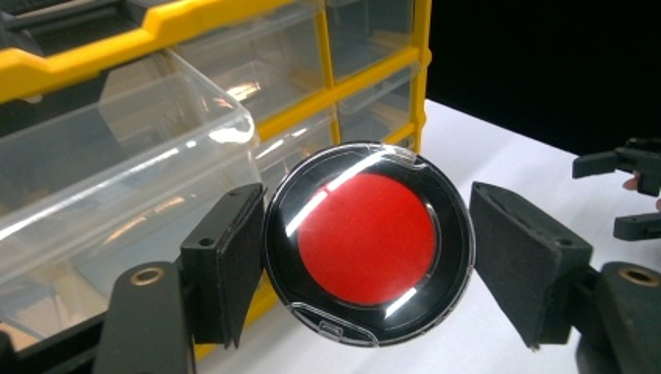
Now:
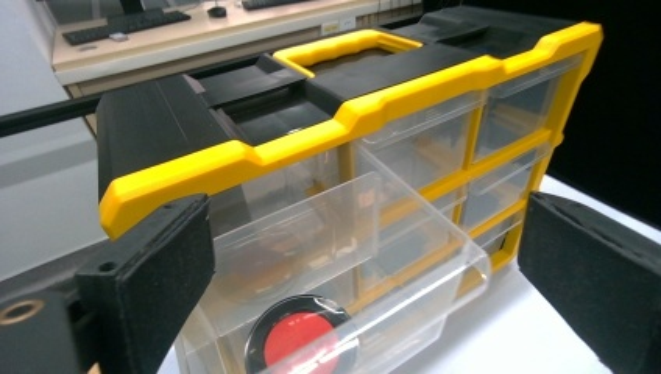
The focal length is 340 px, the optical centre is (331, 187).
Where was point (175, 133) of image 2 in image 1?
out of view
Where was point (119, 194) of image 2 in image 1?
out of view
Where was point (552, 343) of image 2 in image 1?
hidden
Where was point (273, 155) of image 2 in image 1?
[65, 62]
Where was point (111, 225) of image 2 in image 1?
out of view
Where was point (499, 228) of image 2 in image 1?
hidden
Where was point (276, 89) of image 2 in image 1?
[95, 9]
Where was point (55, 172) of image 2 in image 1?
out of view
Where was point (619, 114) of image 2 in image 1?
[523, 49]
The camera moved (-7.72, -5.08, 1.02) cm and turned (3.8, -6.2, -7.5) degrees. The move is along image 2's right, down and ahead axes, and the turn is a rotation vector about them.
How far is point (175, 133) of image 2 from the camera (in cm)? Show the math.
Match in image 1: out of view, so can't triangulate
Depth ≈ 18.6 cm
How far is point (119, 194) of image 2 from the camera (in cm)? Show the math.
Match in image 1: out of view, so can't triangulate
Depth ≈ 14.8 cm
